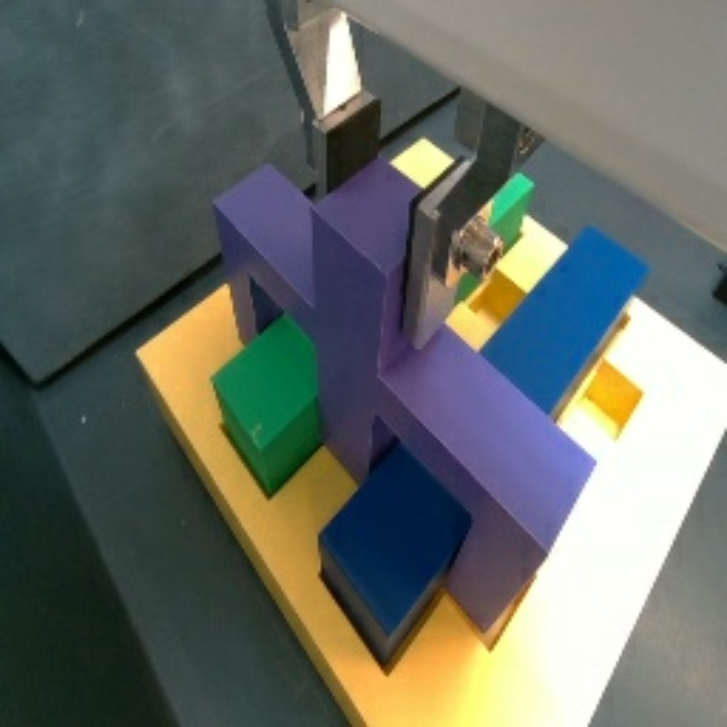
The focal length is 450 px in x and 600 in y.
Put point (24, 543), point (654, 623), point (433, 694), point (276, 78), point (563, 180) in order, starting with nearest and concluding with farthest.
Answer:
point (433, 694)
point (24, 543)
point (654, 623)
point (276, 78)
point (563, 180)

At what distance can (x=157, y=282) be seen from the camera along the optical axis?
1.035 ft

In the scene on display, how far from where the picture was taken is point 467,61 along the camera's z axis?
0.235 feet

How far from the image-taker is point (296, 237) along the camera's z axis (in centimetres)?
17.5

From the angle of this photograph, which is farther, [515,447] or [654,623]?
[654,623]

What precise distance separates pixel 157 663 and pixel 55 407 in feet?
0.477

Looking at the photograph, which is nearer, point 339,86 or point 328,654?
point 339,86

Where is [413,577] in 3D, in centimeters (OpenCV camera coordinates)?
(2.0, 5.5, 15.3)

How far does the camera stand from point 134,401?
0.929ft

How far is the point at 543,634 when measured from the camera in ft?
0.564

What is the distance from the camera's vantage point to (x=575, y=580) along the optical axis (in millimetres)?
182

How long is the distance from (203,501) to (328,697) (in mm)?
105

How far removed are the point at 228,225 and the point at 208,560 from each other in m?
0.136

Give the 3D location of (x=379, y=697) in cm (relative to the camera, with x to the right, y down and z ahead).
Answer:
(0.9, 9.1, 16.1)

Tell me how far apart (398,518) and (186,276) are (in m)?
0.240

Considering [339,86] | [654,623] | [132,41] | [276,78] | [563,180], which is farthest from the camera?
[563,180]

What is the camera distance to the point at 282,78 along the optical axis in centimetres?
35.8

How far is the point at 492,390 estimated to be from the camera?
145 mm

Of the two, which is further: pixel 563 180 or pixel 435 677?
pixel 563 180

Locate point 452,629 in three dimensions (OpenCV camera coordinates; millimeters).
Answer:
(38, 77, 173)

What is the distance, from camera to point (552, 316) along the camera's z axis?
0.701 feet

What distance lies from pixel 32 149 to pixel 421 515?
0.947 feet

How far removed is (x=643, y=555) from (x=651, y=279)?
0.725 feet
